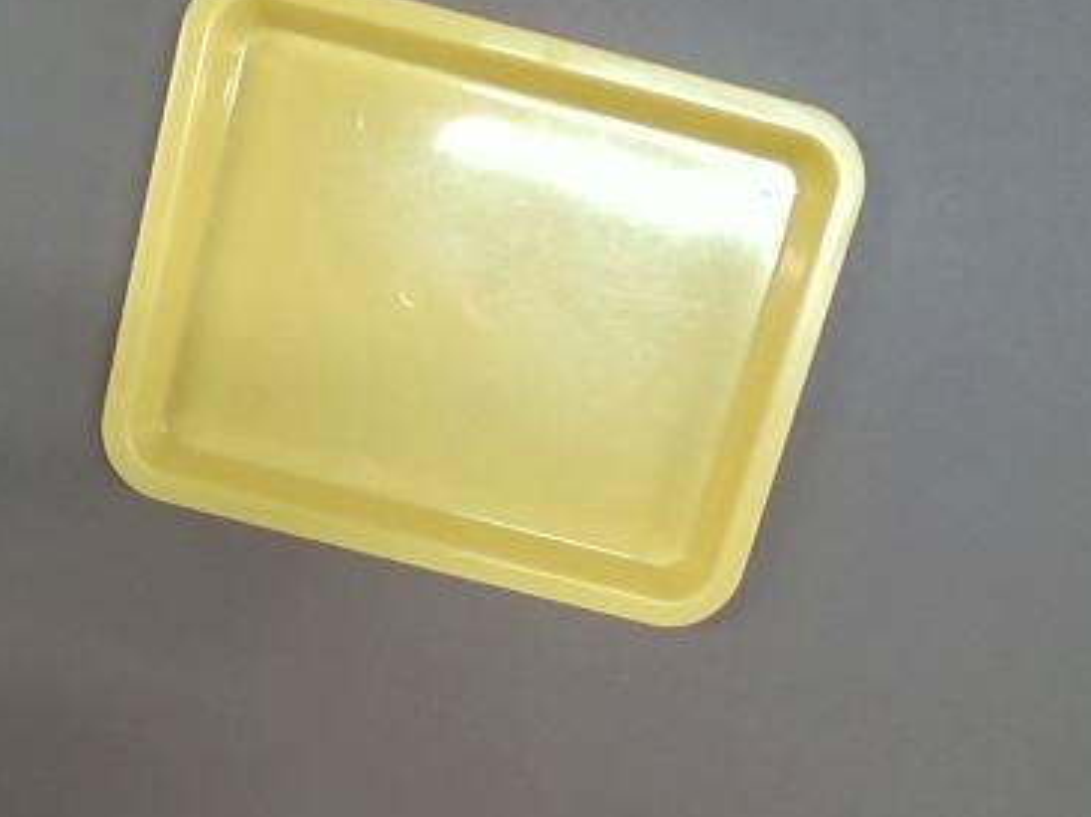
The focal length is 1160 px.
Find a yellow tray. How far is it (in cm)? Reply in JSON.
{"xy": [478, 305], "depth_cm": 58.9}
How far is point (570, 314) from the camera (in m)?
0.59
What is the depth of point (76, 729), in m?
0.64
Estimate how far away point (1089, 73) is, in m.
0.55
